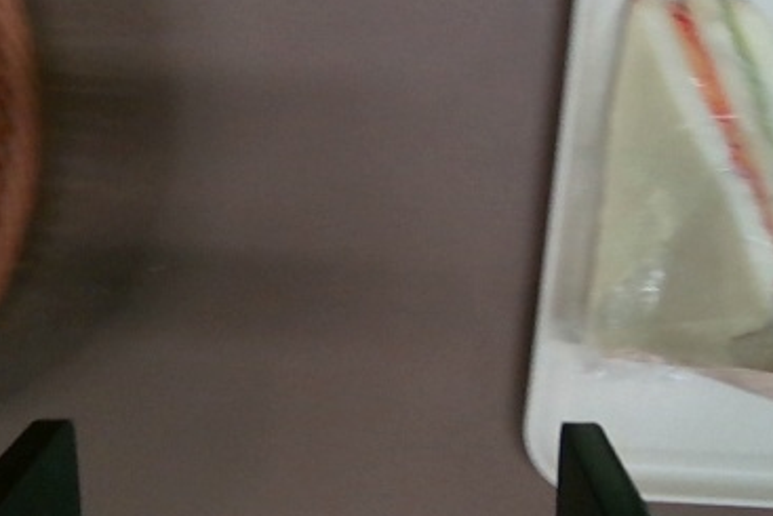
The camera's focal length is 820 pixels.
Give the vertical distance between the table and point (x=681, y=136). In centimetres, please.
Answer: 2.9 cm.
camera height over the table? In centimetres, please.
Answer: 32.3 cm.
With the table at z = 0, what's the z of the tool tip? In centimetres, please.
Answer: 17.5 cm.
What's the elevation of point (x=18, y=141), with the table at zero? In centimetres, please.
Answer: 5.6 cm.
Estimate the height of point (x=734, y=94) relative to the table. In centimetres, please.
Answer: 2.4 cm.
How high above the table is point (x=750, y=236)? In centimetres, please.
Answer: 6.7 cm.
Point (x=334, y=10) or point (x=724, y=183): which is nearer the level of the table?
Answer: Point (x=334, y=10).
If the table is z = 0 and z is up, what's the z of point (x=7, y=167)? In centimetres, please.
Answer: 5.5 cm.
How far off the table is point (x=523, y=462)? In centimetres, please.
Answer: 0.0 cm.
